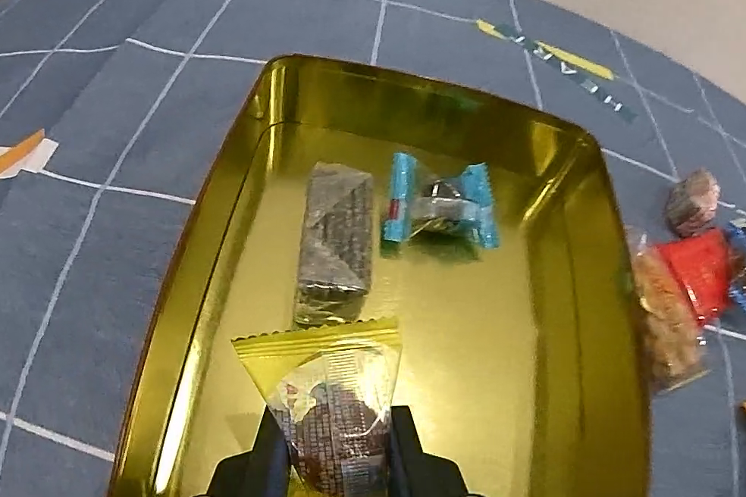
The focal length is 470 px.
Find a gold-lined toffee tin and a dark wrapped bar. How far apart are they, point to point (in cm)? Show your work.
Gold-lined toffee tin: at (584, 392), depth: about 19.1 cm
Dark wrapped bar: at (335, 240), depth: about 17.4 cm
Difference in the image plane: about 13.1 cm
Depth difference = 19.1 - 17.4 = 1.7 cm
Total distance = sqrt(difference in the image plane^2 + depth difference^2) = sqrt(13.1^2 + 1.7^2) = 13.2 cm
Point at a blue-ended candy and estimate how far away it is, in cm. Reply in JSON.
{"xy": [440, 206], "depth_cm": 20.5}
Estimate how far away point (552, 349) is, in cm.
20.5
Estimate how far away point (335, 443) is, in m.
0.11
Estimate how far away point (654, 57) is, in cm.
38.2
